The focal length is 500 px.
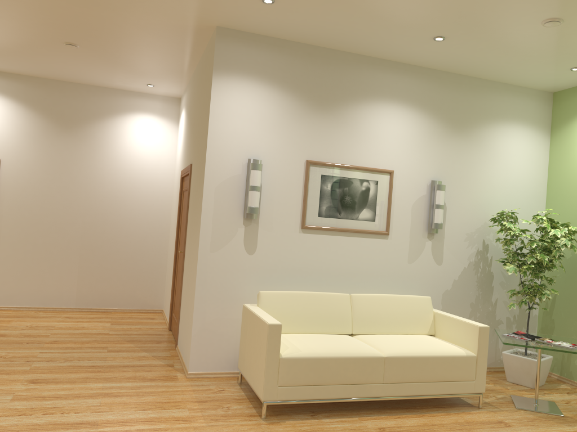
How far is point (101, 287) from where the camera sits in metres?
7.46

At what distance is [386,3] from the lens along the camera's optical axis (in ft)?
13.2

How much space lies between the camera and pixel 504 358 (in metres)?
5.39

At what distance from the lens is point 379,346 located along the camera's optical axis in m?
4.38

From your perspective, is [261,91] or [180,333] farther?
[180,333]

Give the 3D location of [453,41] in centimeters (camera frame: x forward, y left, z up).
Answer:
(471, -156, 164)

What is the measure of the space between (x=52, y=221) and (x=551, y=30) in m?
6.62

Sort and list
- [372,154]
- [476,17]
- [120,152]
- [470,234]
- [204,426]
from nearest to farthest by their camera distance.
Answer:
[204,426] < [476,17] < [372,154] < [470,234] < [120,152]

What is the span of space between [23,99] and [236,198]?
168 inches

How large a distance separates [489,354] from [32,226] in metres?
6.33

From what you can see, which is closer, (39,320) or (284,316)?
(284,316)

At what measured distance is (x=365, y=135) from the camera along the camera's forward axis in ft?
17.2

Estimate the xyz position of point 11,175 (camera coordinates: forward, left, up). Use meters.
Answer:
(7.07, 3.92, 0.58)

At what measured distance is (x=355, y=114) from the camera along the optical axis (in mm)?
5219

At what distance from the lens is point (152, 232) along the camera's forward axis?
7683 mm

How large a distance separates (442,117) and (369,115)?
91cm

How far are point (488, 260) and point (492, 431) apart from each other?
2272mm

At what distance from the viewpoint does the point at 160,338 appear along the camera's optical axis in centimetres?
609

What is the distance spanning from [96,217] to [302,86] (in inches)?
160

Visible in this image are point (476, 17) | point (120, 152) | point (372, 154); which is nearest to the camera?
point (476, 17)

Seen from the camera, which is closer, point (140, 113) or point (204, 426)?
point (204, 426)

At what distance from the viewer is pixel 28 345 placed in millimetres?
5362

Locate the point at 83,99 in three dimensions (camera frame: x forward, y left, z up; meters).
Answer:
(7.36, 3.02, 1.71)
